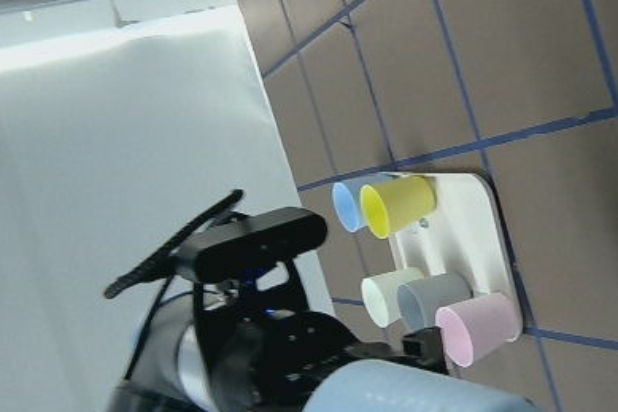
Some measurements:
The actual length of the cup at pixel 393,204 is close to 10.0 centimeters.
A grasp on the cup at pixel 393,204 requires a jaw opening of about 6.5 centimeters.
